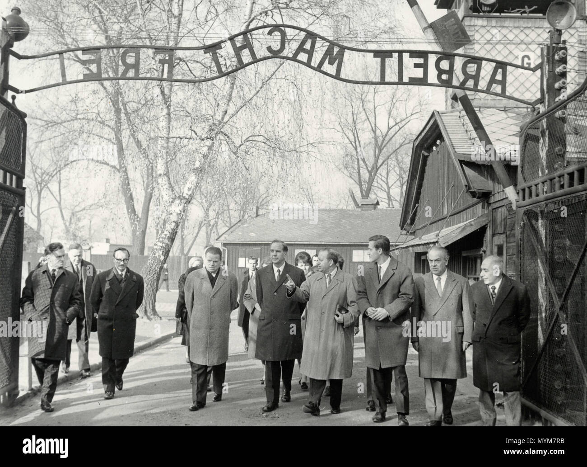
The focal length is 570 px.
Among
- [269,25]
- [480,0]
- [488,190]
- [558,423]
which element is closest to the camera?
[558,423]

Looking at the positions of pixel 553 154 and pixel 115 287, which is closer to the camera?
pixel 553 154

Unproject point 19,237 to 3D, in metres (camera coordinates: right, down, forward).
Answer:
(-3.28, 0.05, 6.84)

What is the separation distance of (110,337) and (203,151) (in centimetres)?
938

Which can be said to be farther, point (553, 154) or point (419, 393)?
point (419, 393)

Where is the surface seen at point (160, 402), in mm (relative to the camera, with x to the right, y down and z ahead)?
(-1664, 2107, 7145)

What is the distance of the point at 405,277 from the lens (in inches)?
249

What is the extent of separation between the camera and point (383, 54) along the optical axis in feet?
22.7

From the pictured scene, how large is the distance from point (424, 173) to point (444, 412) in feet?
45.8

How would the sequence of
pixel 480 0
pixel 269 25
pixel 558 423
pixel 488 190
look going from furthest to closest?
pixel 480 0 > pixel 488 190 > pixel 269 25 > pixel 558 423

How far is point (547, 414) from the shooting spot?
5.76m

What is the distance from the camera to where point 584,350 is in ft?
17.7

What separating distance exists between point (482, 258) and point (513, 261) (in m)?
2.42

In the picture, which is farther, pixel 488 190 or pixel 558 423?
pixel 488 190

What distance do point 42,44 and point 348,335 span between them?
16674mm

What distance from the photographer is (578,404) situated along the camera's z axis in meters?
5.70

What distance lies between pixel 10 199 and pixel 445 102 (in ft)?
48.2

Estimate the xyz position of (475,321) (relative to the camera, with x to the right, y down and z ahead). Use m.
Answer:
(1.93, 0.93, 6.04)

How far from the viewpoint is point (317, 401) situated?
660 cm

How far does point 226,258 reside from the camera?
36656mm

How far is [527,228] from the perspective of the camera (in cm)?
660

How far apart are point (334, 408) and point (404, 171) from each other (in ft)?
139

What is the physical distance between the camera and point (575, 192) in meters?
5.25
